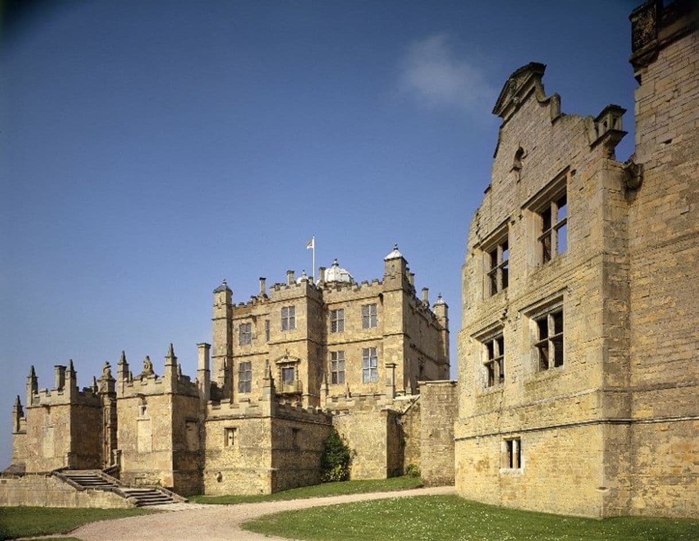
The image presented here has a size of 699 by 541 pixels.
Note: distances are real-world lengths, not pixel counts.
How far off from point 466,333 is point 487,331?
2.06 metres

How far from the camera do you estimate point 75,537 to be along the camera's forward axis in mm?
18500

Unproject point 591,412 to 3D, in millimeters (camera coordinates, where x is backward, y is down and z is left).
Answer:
(-16156, 3384, -5751)

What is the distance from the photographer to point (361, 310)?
168 ft

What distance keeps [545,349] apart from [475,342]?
4.73m

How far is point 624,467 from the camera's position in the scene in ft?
51.4

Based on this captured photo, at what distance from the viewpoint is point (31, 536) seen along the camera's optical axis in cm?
1919

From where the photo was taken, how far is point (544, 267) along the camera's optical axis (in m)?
19.7

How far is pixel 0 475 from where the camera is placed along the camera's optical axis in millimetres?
34000

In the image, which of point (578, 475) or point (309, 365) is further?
point (309, 365)

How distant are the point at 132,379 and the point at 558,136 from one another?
28918mm

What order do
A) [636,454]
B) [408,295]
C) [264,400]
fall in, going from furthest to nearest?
[408,295] → [264,400] → [636,454]

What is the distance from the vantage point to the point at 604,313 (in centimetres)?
1623

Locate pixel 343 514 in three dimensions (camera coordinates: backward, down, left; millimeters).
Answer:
(-21688, 7784, 192)

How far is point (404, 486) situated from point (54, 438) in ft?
73.0

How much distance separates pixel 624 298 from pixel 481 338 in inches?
344

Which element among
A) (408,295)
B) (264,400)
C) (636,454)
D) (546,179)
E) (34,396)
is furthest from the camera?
(408,295)

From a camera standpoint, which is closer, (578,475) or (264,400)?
(578,475)

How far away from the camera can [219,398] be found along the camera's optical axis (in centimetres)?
5066

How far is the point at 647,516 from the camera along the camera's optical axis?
49.9ft

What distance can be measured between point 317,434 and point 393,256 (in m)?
16.1

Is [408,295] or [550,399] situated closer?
[550,399]

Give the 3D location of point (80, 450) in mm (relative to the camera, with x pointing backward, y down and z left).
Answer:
(-40844, 10831, 16160)
